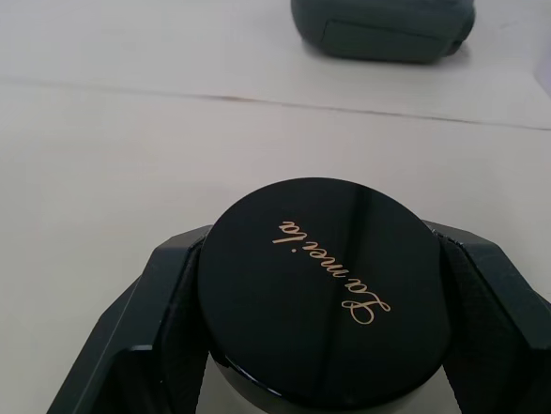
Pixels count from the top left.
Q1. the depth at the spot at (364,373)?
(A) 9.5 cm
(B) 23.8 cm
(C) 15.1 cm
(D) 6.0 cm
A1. D

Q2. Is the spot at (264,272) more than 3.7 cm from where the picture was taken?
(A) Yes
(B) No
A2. A

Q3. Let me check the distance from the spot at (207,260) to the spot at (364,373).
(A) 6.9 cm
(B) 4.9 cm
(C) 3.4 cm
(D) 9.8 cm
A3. C

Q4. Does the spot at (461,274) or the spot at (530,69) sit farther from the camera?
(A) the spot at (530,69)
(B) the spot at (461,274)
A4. A

